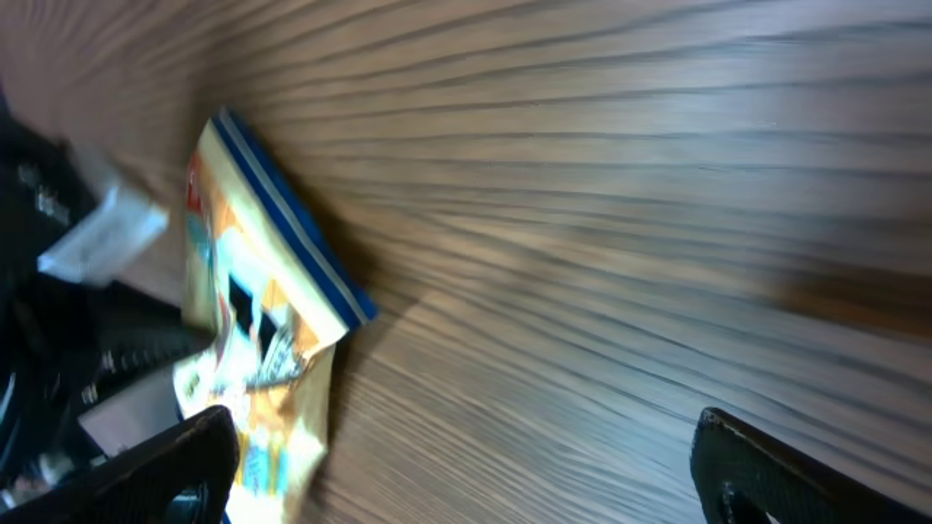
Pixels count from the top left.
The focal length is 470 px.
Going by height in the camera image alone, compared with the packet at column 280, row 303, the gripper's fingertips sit lower.
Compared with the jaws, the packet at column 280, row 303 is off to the left.
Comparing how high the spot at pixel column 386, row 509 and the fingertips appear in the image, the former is lower.
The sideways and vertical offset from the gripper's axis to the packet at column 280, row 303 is 7.6 cm left and 2.7 cm down.
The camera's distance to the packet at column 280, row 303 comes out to 19.7 cm.
